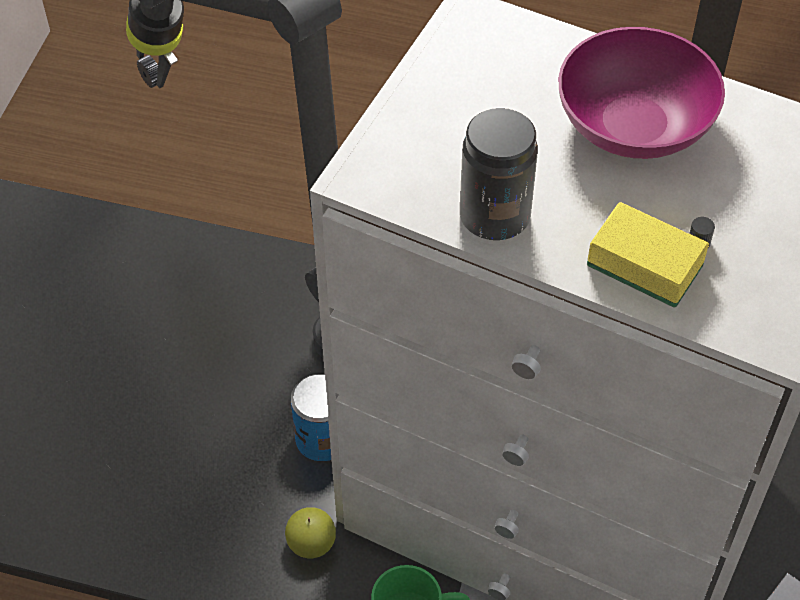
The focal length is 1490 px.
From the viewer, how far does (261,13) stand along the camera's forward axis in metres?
1.66

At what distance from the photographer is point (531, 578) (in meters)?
1.78

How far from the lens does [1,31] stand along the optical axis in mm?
3263

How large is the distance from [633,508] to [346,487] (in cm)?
42.1

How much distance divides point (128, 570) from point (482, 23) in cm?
85.1

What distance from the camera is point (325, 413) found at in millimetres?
1913

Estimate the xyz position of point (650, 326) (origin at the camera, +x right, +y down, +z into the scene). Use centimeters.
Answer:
(22.2, 2.3, 131.4)

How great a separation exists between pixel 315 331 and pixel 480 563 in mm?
442

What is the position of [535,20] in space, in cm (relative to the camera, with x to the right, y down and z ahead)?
(14.0, -28.9, 153.7)

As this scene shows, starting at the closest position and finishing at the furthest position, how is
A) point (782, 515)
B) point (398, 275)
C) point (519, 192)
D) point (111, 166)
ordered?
point (519, 192) < point (398, 275) < point (782, 515) < point (111, 166)

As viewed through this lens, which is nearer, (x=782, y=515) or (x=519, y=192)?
(x=519, y=192)

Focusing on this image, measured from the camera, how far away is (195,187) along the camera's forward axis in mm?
3231

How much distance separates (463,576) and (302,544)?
8.12 inches

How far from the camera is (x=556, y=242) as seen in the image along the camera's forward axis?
1.37 meters

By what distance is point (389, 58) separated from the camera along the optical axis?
3.46 m

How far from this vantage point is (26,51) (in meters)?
3.41

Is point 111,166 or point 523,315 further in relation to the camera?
point 111,166
